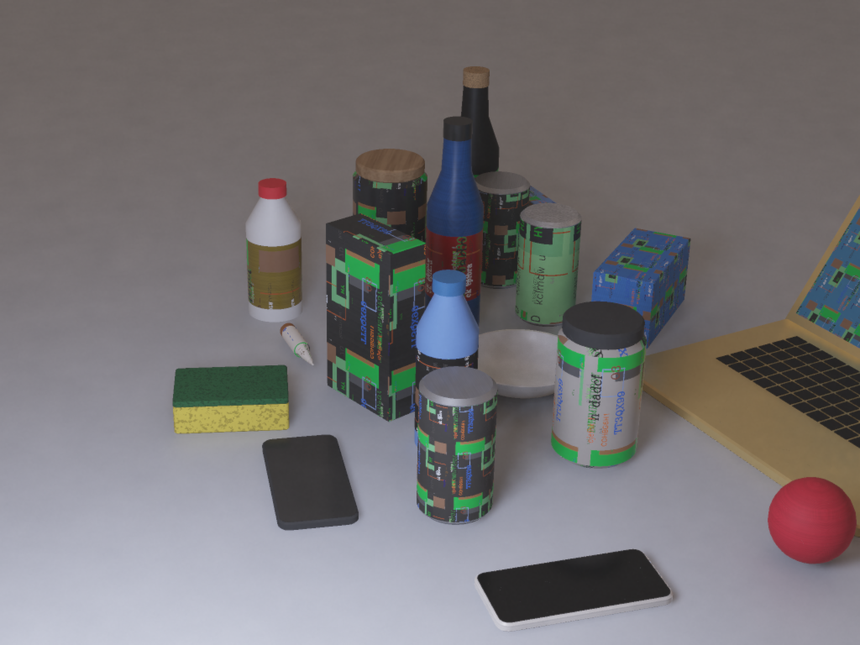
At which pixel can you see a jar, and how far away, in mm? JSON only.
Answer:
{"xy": [598, 384], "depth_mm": 1302}

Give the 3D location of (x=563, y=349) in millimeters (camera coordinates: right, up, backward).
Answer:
(119, -24, -1312)

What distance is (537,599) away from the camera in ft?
3.781

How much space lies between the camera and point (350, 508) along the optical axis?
1.263 metres

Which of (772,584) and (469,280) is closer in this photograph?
(772,584)

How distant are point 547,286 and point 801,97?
1.005 m

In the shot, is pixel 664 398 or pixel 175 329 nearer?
pixel 664 398

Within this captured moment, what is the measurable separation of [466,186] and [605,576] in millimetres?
497

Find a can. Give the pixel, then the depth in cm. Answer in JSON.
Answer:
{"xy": [456, 444], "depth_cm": 122.0}

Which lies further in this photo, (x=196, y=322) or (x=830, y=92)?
(x=830, y=92)

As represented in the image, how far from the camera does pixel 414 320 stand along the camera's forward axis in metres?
1.389

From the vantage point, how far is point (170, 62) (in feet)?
8.231

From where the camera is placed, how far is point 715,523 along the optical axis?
1269 millimetres

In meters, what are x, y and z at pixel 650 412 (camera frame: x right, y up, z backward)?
(0.215, -0.088, -1.443)

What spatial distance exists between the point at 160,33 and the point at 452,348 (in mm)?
1558

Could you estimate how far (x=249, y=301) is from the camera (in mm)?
1615

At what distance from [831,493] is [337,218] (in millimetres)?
866

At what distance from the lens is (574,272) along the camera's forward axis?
159.4 cm

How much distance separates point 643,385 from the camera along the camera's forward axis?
1.478 meters
